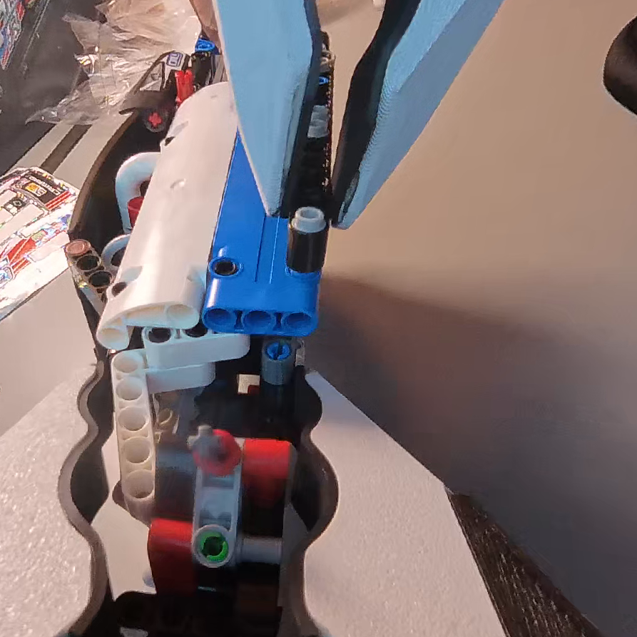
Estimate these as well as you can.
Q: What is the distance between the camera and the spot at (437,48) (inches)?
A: 4.3 inches, roughly.
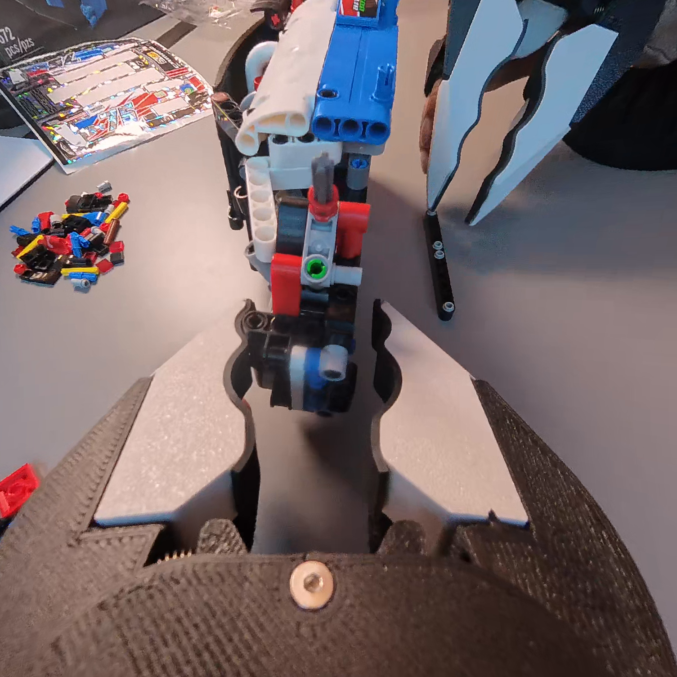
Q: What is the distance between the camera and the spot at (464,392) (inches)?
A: 3.6 inches, roughly.
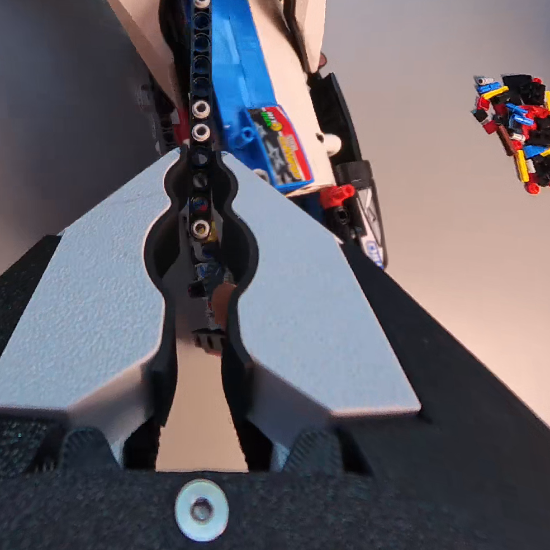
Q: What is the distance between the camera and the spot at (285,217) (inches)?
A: 4.1 inches, roughly.
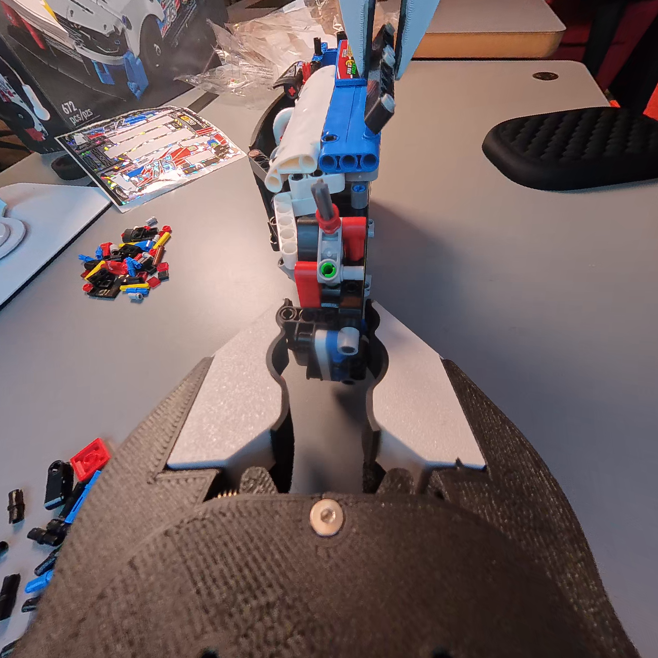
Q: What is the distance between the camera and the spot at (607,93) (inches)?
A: 41.2 inches, roughly.
